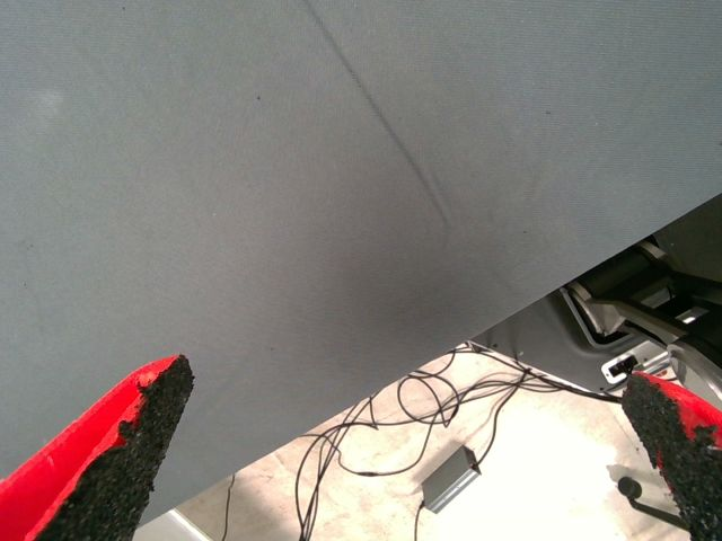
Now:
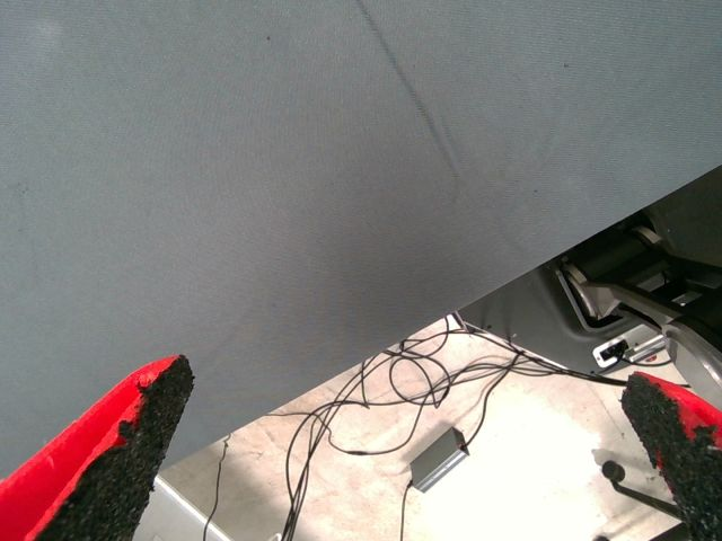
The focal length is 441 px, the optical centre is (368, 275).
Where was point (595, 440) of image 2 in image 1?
[609, 455]
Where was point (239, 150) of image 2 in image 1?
[234, 203]
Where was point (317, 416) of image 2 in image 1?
[326, 438]
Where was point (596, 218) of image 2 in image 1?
[586, 256]
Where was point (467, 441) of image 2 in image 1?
[478, 460]
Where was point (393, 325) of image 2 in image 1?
[392, 365]
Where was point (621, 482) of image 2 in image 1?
[638, 499]
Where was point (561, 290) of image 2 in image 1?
[566, 307]
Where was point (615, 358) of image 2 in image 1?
[624, 374]
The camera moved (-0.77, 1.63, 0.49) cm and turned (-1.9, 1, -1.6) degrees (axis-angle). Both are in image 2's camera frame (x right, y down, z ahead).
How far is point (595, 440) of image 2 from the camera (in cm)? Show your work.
Same point in image 1: (609, 455)
Lens distortion: small
With the camera's turn undone = (609, 455) rotated by (1.9, -1, 1.6) degrees = (591, 443)
Parallax in x = 591 - 595 = -4 px, too small to triangulate
Depth ≈ 149.2 cm
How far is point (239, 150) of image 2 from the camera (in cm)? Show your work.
Same point in image 1: (234, 203)
Lens distortion: small
With the camera's turn undone = (234, 203) rotated by (1.9, -1, 1.6) degrees = (227, 184)
Parallax in y = 184 - 150 = 34 px
Pixels from centre = 184 - 275 = -91 px
Depth = (focal length * move down - pixels from centre * move ahead) / parallax = (441 * 1.63 - (-91) * 0.49) / 34 = (718.83 - (-44.59)) / 34 = 763.42 / 34 = 22.5 cm
